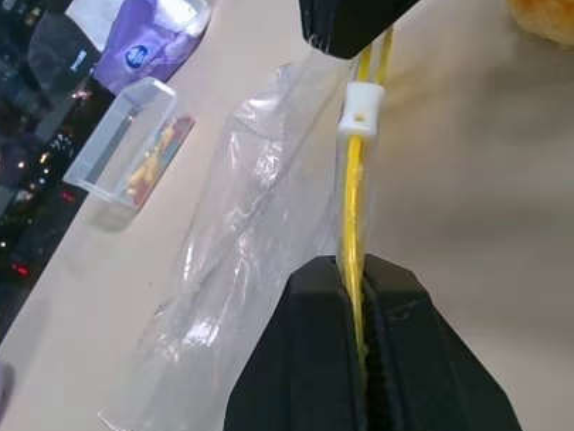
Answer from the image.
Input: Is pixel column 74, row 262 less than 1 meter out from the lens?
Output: Yes
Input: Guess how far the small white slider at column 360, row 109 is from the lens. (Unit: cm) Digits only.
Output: 10.0
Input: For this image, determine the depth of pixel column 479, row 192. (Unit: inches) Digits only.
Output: 6.1
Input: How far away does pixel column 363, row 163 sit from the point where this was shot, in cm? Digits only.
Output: 9.6
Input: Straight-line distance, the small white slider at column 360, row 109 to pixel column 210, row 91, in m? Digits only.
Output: 0.374
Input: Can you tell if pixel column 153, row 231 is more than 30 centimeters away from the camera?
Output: Yes
